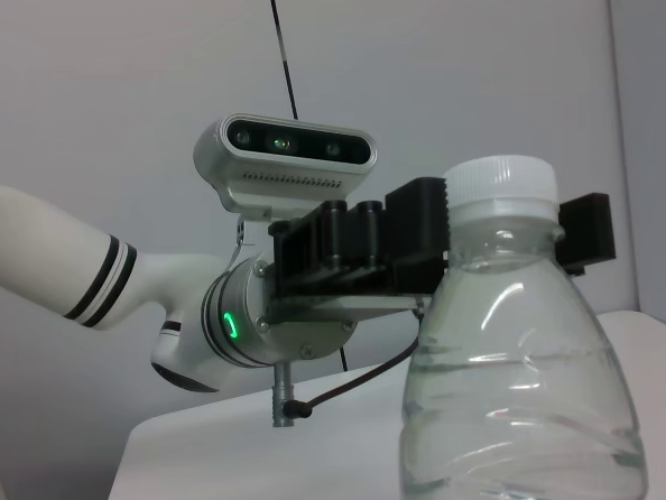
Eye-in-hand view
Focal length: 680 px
The surface at column 193, row 269 is how far from the surface at column 114, row 333? Tell me briefly.
Estimated: 38 centimeters.
Find the distance between the surface at column 162, row 5 and the camera. Tell me briefly.
The surface at column 162, row 5 sits about 70 centimeters away.
Estimate how far from the lens the surface at column 70, row 440 is. Tell me briefly.
Depth: 78 centimeters.
Guess how far the surface at column 114, row 333 is from the lens. Tell me briefly.
Close to 75 centimeters.
